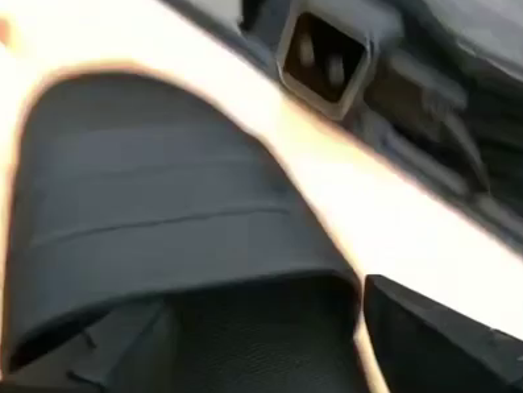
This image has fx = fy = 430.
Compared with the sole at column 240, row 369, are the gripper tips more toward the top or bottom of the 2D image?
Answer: The gripper tips are closer to the top edge than the sole at column 240, row 369.
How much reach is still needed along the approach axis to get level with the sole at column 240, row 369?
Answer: About 0.7 centimeters along the axis.
